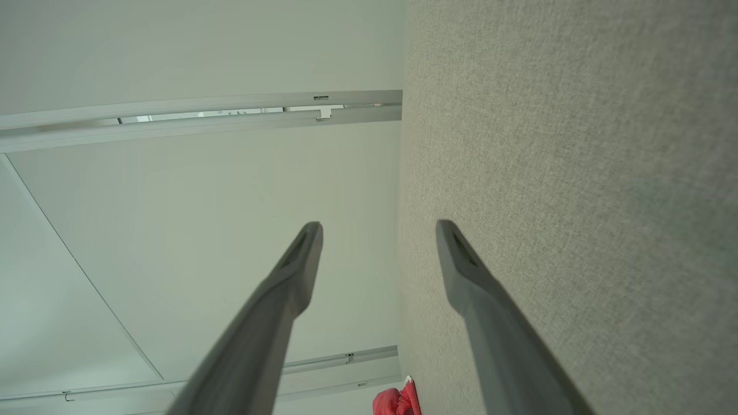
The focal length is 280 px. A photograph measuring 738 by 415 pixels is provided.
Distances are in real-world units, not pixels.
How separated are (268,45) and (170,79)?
0.201 m

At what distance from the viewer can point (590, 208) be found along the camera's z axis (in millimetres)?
128

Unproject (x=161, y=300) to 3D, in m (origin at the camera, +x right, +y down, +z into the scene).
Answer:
(-0.558, 0.258, 0.757)

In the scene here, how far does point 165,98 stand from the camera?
0.550 m

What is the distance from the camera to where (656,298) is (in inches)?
4.15

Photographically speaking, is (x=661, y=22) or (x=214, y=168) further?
(x=214, y=168)

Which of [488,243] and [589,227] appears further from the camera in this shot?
[488,243]

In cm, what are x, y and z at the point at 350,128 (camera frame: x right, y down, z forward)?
(-3.8, -17.0, 63.3)

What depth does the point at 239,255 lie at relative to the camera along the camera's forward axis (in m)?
0.732

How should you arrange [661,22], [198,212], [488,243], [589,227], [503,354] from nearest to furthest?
[503,354]
[661,22]
[589,227]
[488,243]
[198,212]

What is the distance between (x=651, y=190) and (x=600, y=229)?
0.087ft

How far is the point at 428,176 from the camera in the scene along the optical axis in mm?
329

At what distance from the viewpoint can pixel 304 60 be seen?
0.552 m

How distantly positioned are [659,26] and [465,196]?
0.156 meters

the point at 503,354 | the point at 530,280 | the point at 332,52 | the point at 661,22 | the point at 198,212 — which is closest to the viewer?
the point at 503,354

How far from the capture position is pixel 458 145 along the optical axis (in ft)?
0.804

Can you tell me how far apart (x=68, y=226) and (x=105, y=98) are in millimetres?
338

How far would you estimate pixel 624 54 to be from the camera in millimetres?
107

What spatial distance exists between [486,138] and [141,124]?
66.4 cm

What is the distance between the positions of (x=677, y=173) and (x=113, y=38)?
2.489 ft

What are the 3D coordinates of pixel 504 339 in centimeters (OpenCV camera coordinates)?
(3.1, 3.1, 6.5)

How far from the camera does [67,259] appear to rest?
66.8 cm
